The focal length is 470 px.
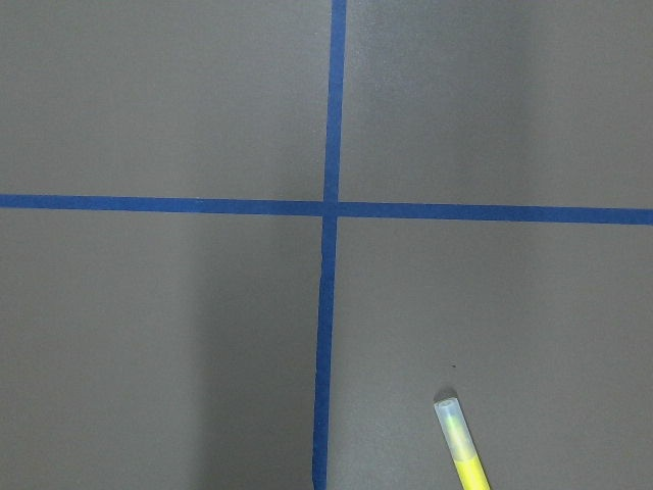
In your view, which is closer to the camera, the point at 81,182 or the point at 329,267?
the point at 329,267

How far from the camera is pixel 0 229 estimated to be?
34.8 centimetres

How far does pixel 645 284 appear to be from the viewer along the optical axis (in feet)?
0.975

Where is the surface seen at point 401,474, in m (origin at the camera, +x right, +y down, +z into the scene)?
(0.049, 0.152, 0.310)

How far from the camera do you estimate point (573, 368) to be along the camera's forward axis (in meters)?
0.300

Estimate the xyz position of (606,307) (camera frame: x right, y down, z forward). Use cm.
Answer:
(17.8, 4.1, 29.9)

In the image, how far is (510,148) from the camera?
1.016 feet

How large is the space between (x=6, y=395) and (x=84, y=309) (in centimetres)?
8.7

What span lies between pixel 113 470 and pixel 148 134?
23.9cm

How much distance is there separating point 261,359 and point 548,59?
0.908ft

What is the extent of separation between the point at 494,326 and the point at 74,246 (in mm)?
298

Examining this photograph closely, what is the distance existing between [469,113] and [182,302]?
0.235 metres

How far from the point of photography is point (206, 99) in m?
0.334

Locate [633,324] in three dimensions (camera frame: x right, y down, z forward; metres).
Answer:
(0.194, 0.051, 0.297)

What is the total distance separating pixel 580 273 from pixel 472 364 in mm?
90

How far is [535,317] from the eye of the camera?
304 mm

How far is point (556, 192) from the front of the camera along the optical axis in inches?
12.02

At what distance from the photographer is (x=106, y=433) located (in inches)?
13.09

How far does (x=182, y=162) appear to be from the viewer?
334 millimetres

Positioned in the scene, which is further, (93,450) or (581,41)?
(93,450)
